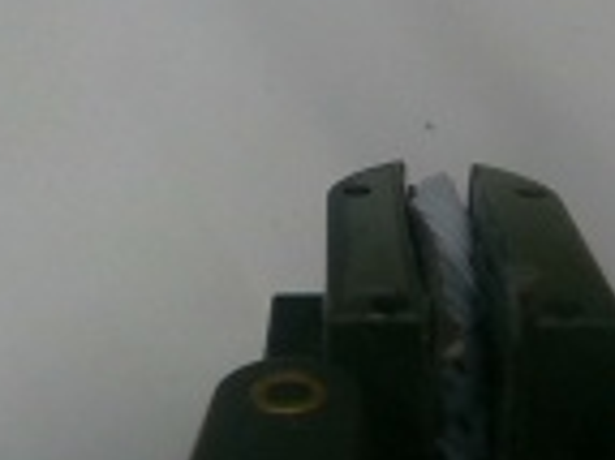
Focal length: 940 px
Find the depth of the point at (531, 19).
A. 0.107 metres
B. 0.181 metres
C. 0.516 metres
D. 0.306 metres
B. 0.181 metres
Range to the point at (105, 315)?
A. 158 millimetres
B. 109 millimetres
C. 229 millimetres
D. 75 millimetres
A. 158 millimetres
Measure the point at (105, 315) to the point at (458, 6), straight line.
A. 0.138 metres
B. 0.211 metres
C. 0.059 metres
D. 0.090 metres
D. 0.090 metres
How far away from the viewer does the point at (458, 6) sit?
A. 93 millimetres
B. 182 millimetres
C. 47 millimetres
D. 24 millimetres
B. 182 millimetres
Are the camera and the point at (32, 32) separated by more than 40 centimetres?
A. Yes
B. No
B. No
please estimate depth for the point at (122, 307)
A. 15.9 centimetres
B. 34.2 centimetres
A. 15.9 centimetres
